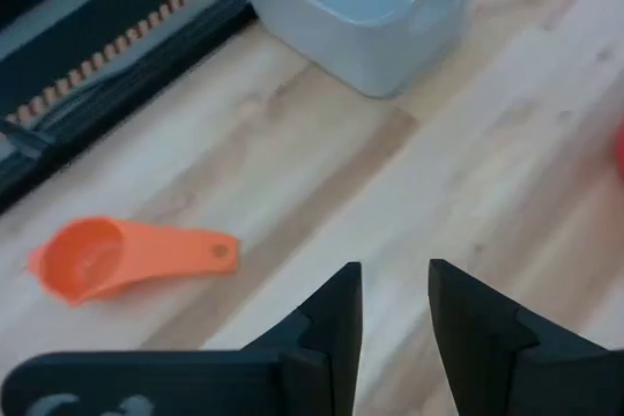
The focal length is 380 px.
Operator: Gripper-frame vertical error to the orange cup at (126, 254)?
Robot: 6.2cm down
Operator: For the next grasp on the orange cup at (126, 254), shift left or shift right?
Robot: Left
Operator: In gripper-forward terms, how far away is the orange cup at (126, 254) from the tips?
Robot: 13.8cm
